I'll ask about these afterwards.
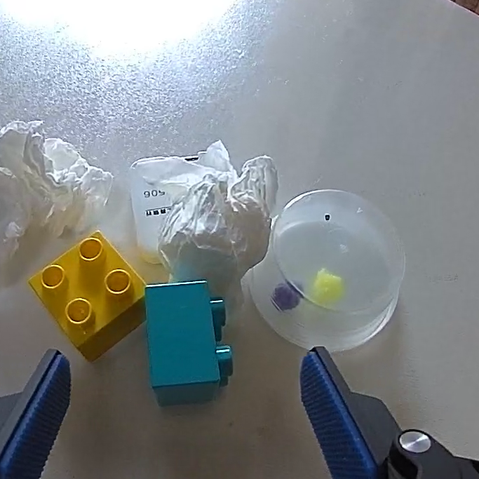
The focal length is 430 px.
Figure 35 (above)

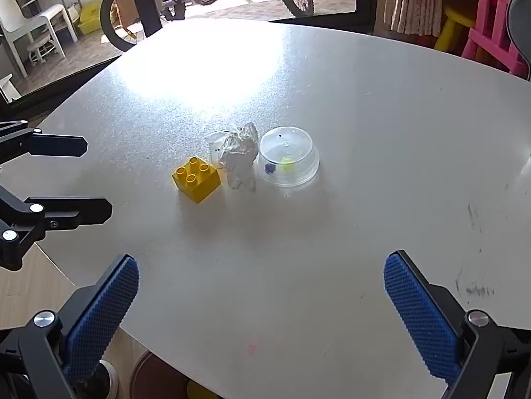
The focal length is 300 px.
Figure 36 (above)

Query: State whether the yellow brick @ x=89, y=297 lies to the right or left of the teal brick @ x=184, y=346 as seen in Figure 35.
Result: Left
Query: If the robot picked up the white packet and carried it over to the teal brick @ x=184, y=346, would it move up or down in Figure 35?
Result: Down
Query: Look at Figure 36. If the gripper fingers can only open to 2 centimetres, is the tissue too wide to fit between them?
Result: Yes
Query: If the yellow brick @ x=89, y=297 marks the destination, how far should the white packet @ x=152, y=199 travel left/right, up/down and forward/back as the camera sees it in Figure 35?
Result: Left 2 centimetres, down 4 centimetres, back 3 centimetres
